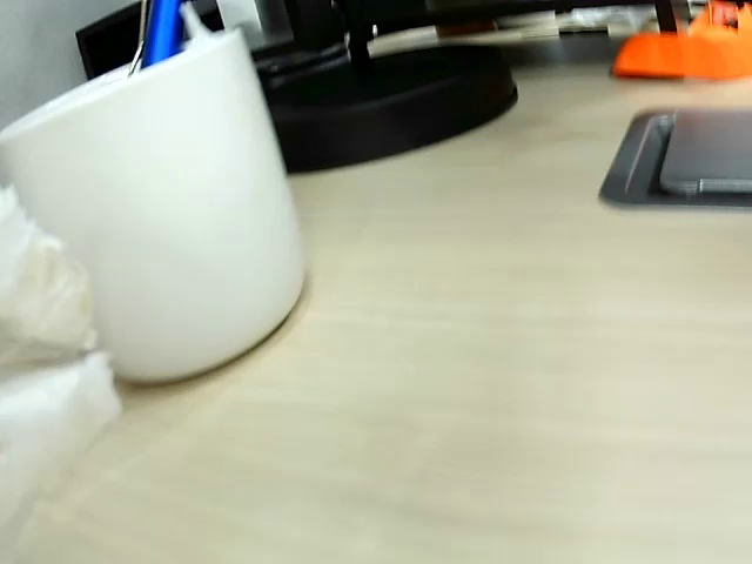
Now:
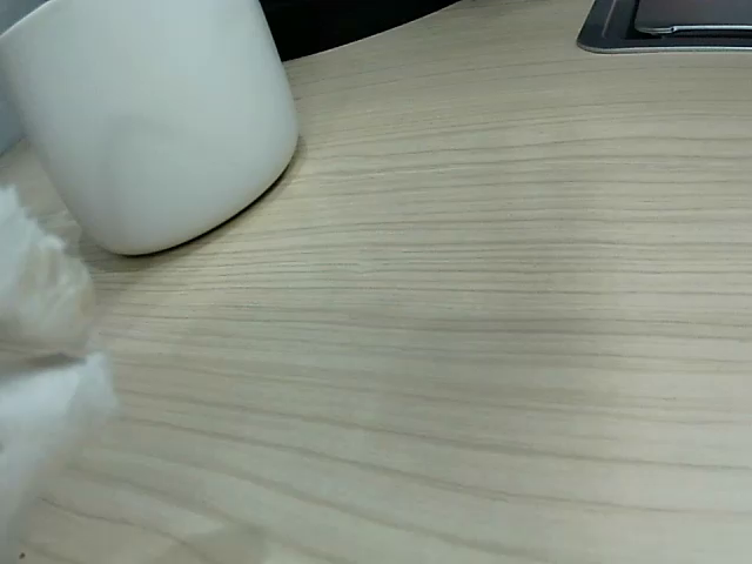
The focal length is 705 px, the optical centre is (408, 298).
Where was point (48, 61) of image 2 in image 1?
[54, 170]
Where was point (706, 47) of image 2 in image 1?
[731, 209]
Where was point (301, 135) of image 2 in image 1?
[308, 272]
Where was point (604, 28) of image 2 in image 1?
[628, 181]
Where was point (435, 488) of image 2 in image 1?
out of view
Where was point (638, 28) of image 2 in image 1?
[663, 182]
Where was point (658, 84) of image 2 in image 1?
[678, 253]
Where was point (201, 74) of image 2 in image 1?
[211, 208]
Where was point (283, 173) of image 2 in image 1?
[288, 314]
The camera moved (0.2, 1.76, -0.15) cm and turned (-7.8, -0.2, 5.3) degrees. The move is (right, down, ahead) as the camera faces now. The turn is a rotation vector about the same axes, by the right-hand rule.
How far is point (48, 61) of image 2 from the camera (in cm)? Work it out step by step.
In image 1: (54, 170)
Lens distortion: too large to triangulate
Estimated depth ≈ 14.5 cm
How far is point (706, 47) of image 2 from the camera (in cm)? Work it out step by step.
In image 1: (731, 209)
Lens distortion: too large to triangulate
Estimated depth ≈ 19.5 cm
